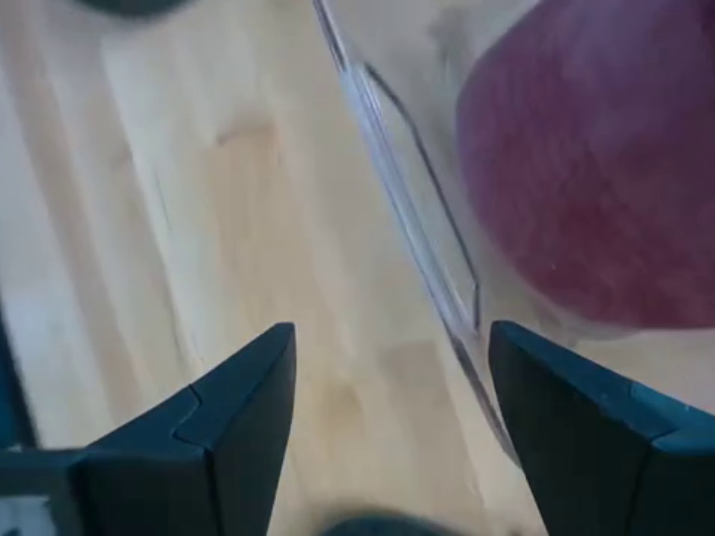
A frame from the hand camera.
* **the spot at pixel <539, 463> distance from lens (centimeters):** 9.0
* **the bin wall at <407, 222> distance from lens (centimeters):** 22.1
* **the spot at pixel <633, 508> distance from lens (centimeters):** 6.4
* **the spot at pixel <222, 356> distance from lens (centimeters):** 26.3
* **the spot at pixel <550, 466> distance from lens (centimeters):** 8.4
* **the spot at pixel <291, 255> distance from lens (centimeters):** 24.3
